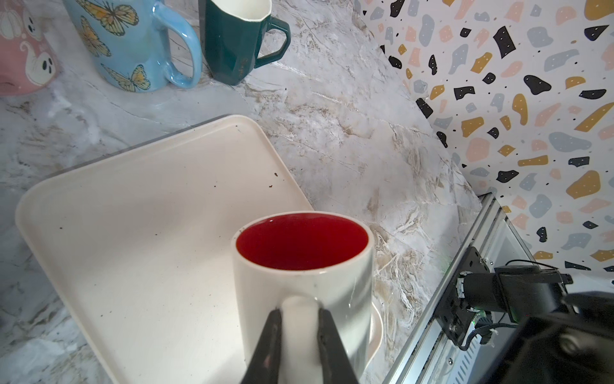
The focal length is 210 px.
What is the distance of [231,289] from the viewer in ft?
0.86

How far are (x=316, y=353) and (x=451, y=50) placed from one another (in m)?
0.70

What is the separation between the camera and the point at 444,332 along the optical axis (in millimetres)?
389

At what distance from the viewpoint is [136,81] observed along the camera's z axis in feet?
0.86

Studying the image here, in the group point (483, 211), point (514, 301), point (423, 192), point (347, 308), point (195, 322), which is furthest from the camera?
point (483, 211)

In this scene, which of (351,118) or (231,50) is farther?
(351,118)

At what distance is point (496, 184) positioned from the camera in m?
0.58

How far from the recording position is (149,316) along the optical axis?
0.22 metres

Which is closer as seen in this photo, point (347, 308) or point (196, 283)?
point (347, 308)

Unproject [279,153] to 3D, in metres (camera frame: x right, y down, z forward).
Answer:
(-0.037, -0.072, 0.347)

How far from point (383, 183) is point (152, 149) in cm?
38.3

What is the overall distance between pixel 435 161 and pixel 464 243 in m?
0.19

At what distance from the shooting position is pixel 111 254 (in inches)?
8.82

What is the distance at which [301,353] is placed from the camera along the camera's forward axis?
0.07 meters

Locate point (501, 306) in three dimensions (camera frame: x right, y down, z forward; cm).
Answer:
(31.2, 15.2, 33.8)

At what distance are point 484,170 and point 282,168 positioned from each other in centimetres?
58.9

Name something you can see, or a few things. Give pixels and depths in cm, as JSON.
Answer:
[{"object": "cream tray", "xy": [133, 216], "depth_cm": 24.1}, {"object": "white mug", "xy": [302, 285], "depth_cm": 9.2}]

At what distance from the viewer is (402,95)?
0.55 meters
